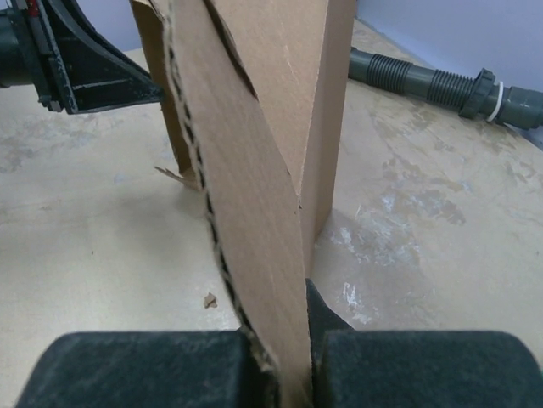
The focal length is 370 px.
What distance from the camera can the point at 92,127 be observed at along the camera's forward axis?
567mm

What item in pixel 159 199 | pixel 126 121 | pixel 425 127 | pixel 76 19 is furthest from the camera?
pixel 126 121

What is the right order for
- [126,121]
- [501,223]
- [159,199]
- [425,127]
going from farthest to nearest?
[126,121] → [425,127] → [159,199] → [501,223]

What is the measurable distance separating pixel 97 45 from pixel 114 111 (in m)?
0.27

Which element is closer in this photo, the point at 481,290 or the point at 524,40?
the point at 481,290

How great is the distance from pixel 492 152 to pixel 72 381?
21.55 inches

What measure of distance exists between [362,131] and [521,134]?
234 millimetres

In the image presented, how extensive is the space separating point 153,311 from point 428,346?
1.216ft

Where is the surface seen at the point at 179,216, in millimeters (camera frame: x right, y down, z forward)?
(-107, 15, 443)

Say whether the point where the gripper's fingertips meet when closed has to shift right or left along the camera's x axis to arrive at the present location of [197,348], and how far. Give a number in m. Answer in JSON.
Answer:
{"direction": "left", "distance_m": 0.017}

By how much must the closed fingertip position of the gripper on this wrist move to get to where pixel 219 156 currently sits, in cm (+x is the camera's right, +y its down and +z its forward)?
(-1.9, -3.6, -8.6)

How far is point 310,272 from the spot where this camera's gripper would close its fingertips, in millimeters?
238

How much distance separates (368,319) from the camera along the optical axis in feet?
1.12

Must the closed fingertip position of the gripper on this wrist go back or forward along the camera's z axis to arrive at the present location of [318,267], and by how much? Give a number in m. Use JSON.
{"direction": "forward", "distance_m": 0.236}

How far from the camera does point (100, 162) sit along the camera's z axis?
51.4 centimetres

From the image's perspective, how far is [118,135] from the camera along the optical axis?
1.800 ft

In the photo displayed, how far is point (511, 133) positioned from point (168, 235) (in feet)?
1.58

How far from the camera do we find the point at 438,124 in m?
0.52

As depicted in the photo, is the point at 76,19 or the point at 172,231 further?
the point at 172,231

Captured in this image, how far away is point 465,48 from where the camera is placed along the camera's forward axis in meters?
0.57

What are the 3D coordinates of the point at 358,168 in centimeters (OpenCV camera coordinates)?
(11.3, -4.6, 47.1)

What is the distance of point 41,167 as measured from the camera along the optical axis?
51.6cm

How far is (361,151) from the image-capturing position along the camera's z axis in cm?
49.2

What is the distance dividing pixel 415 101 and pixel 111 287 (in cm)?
48.6

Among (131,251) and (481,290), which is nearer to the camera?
(481,290)

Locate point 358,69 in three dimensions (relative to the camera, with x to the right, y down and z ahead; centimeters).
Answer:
(13.8, -21.2, 57.3)

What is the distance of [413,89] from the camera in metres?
0.54
